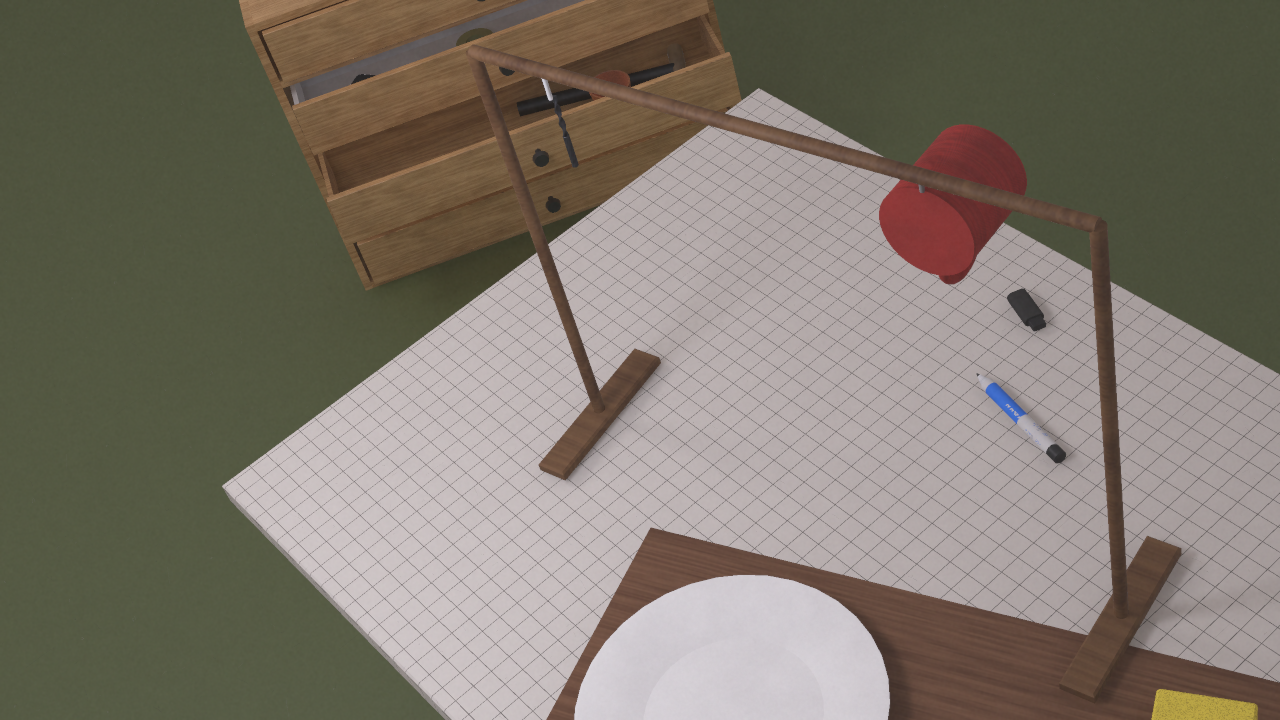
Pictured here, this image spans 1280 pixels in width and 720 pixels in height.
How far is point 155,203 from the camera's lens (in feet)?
12.200

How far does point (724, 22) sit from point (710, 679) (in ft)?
7.699

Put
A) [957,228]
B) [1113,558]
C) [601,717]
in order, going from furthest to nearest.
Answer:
[601,717] → [1113,558] → [957,228]

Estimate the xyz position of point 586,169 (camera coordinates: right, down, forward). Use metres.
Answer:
(-0.095, -0.338, 3.346)

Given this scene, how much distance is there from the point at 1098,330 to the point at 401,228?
218.9cm

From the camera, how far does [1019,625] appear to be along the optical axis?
1.536m

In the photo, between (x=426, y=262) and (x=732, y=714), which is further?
(x=426, y=262)

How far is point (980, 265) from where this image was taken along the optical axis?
5.982ft

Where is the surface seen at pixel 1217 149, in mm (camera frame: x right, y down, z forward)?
(972, -354, 3176)

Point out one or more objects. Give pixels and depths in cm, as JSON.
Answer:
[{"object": "plug", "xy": [1027, 309], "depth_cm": 175.6}]

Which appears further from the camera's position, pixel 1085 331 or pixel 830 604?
pixel 1085 331

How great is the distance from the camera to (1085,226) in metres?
1.203

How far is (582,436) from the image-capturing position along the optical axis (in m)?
1.766

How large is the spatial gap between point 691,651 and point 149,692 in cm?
154.6

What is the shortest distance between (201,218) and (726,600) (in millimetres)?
2302

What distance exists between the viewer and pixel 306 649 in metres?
2.875

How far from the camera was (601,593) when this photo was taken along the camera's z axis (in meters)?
1.654

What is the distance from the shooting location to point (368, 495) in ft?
5.886
